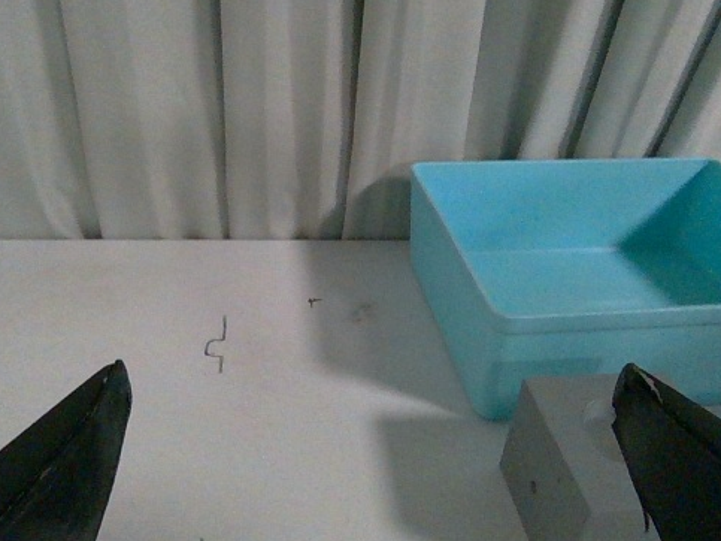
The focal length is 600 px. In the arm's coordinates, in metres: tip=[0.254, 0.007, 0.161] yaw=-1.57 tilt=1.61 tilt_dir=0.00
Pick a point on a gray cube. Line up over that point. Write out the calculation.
Gray cube: at (563, 464)
Spot straight below the gripper: below the image
Error right in the image ~ 0.131 m
Error up in the image ~ 0.136 m
Image right, in the arm's axes = (cos(yaw), sin(yaw)) = (cos(-1.57), sin(-1.57)) = (0.001, -1.000)
Image up, in the arm's axes = (-sin(yaw), cos(yaw)) = (1.000, 0.001)
Move = error right * image right + error up * image up = 0.131 * (0.001, -1.000) + 0.136 * (1.000, 0.001) = (0.136, -0.131) m
New position = tip + move = (0.254, 0.007) + (0.136, -0.131) = (0.390, -0.124) m
Distance to move = sqrt(0.136**2 + (-0.131)**2) = 0.189 m
Lined up to begin with (within 0.02 m)? 0.189 >= 0.02, so no
